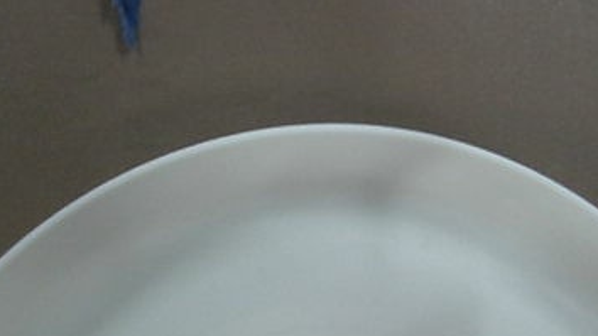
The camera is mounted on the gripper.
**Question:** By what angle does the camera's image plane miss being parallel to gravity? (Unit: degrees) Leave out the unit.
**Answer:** 79

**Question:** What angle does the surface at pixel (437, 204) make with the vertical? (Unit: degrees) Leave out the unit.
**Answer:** 62

